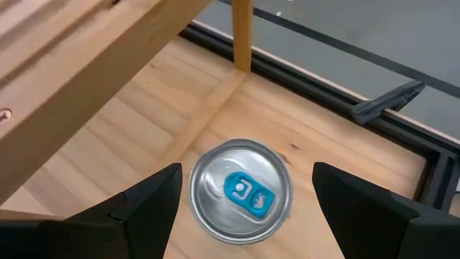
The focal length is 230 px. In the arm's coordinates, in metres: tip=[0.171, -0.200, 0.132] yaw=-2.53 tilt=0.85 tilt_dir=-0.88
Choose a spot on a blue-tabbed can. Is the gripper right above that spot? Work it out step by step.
Blue-tabbed can: pixel (241, 191)
Going straight down, the gripper lands at: (249, 207)
Offset right in the picture ≈ -0.007 m
Offset up in the picture ≈ 0.014 m
Picture right, in the arm's axes = (cos(yaw), sin(yaw)) = (cos(-2.53), sin(-2.53)) = (-0.819, -0.574)
Picture up, in the arm's axes = (-sin(yaw), cos(yaw)) = (0.574, -0.819)
Move = offset right × picture right + offset up × picture up = -0.007 × (-0.819, -0.574) + 0.014 × (0.574, -0.819) = (0.014, -0.007) m
Target = tip + move = (0.171, -0.200) + (0.014, -0.007) = (0.185, -0.207) m
Distance to move = √(0.014² + (-0.007)²) = 0.016 m
Lined up (within 0.02 m)? 0.016 < 0.02, so yes
